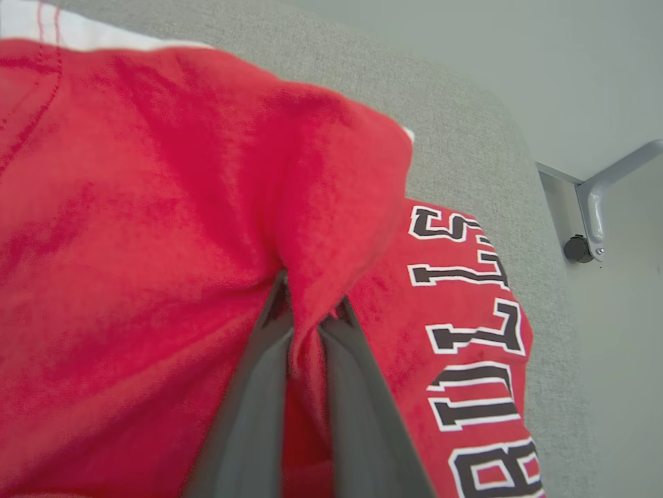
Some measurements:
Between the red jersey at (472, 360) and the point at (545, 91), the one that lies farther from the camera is the point at (545, 91).
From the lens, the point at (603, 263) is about 84 centimetres away.
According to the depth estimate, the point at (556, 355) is 23 centimetres from the camera.
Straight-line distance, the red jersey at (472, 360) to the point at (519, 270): 11 centimetres.
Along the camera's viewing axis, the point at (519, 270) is 24 centimetres out.
